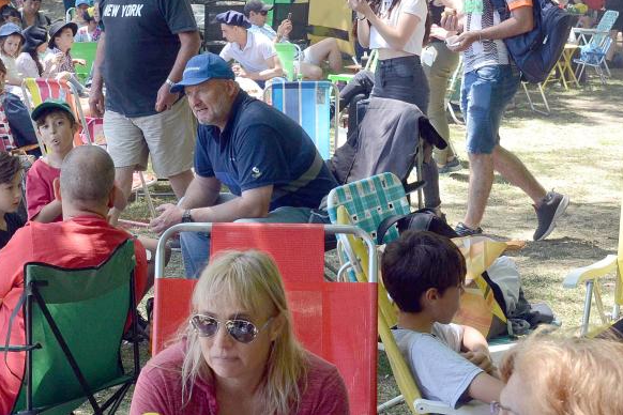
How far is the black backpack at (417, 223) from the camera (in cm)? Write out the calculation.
Edge pixels: (376, 240), (457, 233)
Real span: about 33.2 cm
Apparent span = sqrt((457 - 376)^2 + (240 - 233)^2) = 81 px
Focal length: about 1220 px
Depth = focal length * real span / apparent span = 1220 * 33.2 / 81 = 500.0 cm
